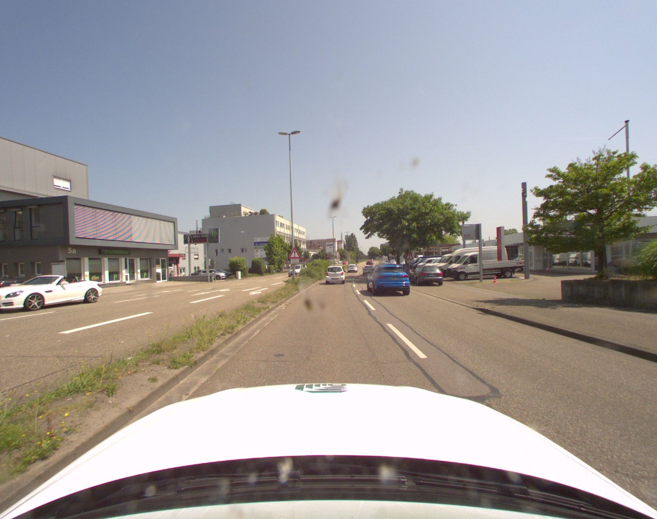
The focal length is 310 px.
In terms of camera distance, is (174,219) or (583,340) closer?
(583,340)

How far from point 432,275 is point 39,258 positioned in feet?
98.3

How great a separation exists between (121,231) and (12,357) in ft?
91.0

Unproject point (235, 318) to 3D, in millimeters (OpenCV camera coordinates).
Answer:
(-2095, 1316, 6967)

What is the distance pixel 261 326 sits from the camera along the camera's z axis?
26.4 ft

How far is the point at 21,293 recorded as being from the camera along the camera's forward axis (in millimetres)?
10704

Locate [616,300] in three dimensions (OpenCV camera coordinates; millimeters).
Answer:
(9303, 1325, 10525)

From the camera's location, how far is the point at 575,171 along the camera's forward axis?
1143 centimetres

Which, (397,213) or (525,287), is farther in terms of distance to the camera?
(397,213)

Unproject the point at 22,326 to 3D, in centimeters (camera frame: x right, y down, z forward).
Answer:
(-796, 172, 784)

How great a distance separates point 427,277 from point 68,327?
19982mm

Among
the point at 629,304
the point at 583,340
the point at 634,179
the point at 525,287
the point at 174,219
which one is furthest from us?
the point at 174,219

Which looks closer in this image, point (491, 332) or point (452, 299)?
point (491, 332)

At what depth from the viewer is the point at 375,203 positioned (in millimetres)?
39189

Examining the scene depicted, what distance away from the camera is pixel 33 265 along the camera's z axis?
2416cm

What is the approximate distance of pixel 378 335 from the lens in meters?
6.90

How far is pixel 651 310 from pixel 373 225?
27.6 meters

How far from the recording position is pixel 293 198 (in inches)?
829

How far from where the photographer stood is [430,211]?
26.6 metres

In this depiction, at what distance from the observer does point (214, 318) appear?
24.6ft

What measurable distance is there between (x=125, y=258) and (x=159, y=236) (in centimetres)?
439

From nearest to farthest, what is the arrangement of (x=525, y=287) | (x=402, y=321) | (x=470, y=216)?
(x=402, y=321), (x=525, y=287), (x=470, y=216)

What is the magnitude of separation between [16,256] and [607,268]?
37.2 m
